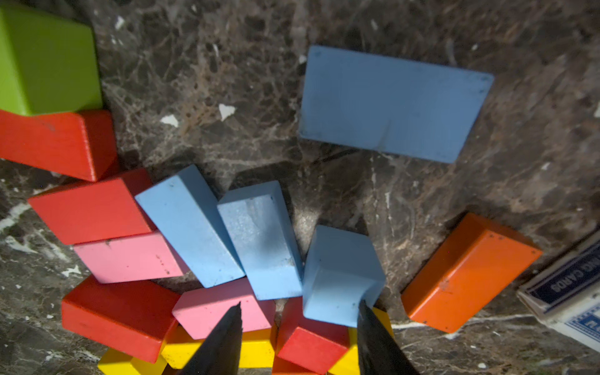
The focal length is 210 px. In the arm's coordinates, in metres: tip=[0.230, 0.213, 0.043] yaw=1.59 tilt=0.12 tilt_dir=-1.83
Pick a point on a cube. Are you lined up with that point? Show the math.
Cube: pixel (340, 276)
Spot straight below the gripper: (300, 292)
Offset right in the image ≈ 0.017 m
Offset up in the image ≈ 0.020 m
Image right, in the arm's axes = (cos(yaw), sin(yaw)) = (cos(1.59), sin(1.59)) = (-0.019, 1.000)
Image up, in the arm's axes = (-sin(yaw), cos(yaw)) = (-1.000, -0.019)
Move = offset right × image right + offset up × image up = 0.017 × (-0.019, 1.000) + 0.020 × (-1.000, -0.019) = (-0.020, 0.017) m
New position = tip + move = (0.230, 0.213) + (-0.020, 0.017) = (0.210, 0.230) m
Length of the move = √((-0.020)² + 0.017²) = 0.026 m
Lined up (within 0.02 m)? 0.026 ≥ 0.02, so no
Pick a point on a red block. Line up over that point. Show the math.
Red block: pixel (312, 340)
Spot straight below the gripper: (300, 292)
Offset right in the image ≈ 0.007 m
Offset up in the image ≈ -0.024 m
Image right, in the arm's axes = (cos(yaw), sin(yaw)) = (cos(1.59), sin(1.59)) = (-0.019, 1.000)
Image up, in the arm's axes = (-sin(yaw), cos(yaw)) = (-1.000, -0.019)
Move = offset right × image right + offset up × image up = 0.007 × (-0.019, 1.000) + (-0.024) × (-1.000, -0.019) = (0.024, 0.007) m
New position = tip + move = (0.230, 0.213) + (0.024, 0.007) = (0.254, 0.220) m
Length of the move = √(0.024² + 0.007²) = 0.025 m
Lined up before moving (within 0.02 m)? 0.025 ≥ 0.02, so no
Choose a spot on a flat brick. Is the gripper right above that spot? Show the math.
Flat brick: pixel (392, 103)
Spot straight below the gripper: (300, 292)
Offset right in the image ≈ 0.031 m
Offset up in the image ≈ 0.082 m
Image right, in the arm's axes = (cos(yaw), sin(yaw)) = (cos(1.59), sin(1.59)) = (-0.019, 1.000)
Image up, in the arm's axes = (-sin(yaw), cos(yaw)) = (-1.000, -0.019)
Move = offset right × image right + offset up × image up = 0.031 × (-0.019, 1.000) + 0.082 × (-1.000, -0.019) = (-0.083, 0.029) m
New position = tip + move = (0.230, 0.213) + (-0.083, 0.029) = (0.147, 0.242) m
Length of the move = √((-0.083)² + 0.029²) = 0.088 m
Lined up (within 0.02 m)? 0.088 ≥ 0.02, so no
